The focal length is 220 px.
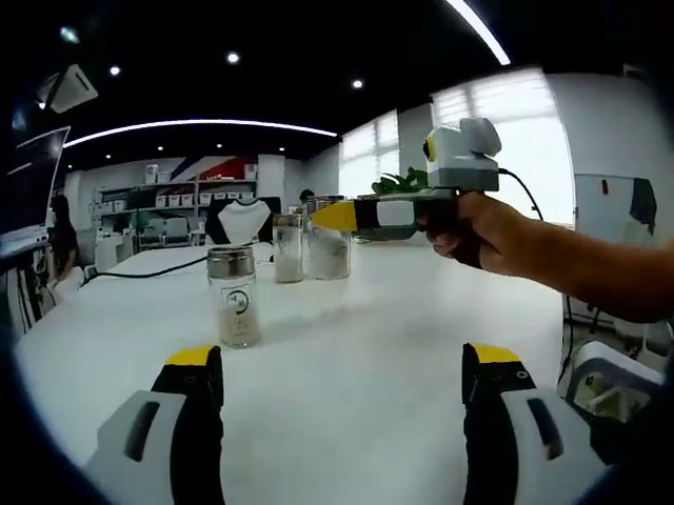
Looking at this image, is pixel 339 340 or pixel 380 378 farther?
pixel 339 340

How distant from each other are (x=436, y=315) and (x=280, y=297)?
0.707ft

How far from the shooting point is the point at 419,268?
50.5 cm

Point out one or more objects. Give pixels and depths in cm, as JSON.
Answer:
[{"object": "white table", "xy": [358, 347], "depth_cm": 18.5}, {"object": "jar", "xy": [233, 296], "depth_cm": 16.3}]

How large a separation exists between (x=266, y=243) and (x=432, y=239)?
961mm

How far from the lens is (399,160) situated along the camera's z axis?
2.952 m

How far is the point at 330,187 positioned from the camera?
15.285 ft

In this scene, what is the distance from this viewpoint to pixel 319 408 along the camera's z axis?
0.111 meters

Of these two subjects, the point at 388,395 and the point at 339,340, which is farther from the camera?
the point at 339,340

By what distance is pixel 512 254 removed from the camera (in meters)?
0.150

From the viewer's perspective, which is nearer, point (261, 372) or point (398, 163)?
point (261, 372)

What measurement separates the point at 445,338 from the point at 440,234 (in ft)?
0.339

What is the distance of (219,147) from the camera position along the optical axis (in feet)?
13.897

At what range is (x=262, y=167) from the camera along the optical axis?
4775 mm

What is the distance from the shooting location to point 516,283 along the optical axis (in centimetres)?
34.0

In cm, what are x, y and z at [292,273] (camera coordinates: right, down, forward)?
(-9.0, 3.9, 37.8)

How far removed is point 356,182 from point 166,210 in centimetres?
407.9

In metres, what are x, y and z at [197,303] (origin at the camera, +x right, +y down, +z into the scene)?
(-0.208, 0.075, 0.259)
